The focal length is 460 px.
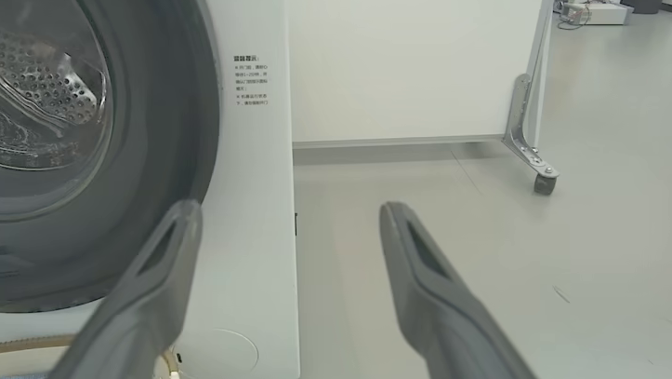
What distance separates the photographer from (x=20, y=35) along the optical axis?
385mm

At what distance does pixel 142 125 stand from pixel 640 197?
109.3 cm

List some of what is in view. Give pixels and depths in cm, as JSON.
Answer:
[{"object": "white wheeled panel", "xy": [421, 24], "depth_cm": 103.5}]

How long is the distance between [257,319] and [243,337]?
34mm

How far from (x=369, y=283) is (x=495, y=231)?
0.310 metres

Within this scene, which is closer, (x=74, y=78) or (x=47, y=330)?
(x=74, y=78)

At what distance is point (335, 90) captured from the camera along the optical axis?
42.14 inches

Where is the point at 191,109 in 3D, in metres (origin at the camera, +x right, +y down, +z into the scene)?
(-0.119, -0.066, 0.365)

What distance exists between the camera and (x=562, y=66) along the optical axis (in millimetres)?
1996

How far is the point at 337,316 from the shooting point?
73.8cm

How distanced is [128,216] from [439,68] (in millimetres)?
857

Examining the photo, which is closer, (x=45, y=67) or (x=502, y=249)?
(x=45, y=67)

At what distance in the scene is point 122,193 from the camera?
0.403 meters

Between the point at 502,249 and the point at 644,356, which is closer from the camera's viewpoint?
the point at 644,356

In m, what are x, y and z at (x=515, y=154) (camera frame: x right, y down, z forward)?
(0.423, -0.084, 1.159)

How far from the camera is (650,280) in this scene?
83.9 centimetres

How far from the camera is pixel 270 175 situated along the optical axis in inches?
17.07

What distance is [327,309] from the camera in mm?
748
